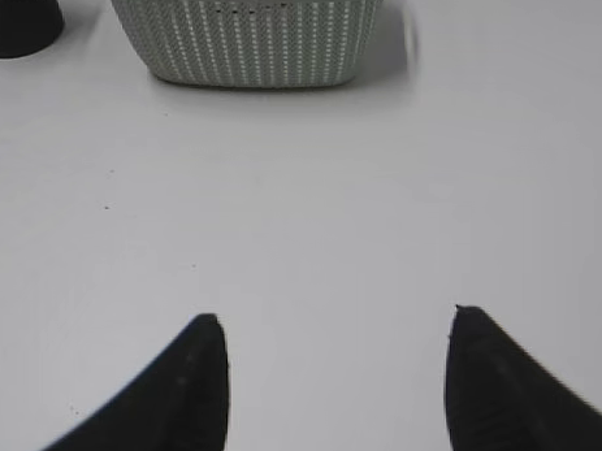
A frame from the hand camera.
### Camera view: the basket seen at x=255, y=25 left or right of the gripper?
Left

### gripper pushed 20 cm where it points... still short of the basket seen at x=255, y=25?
Yes

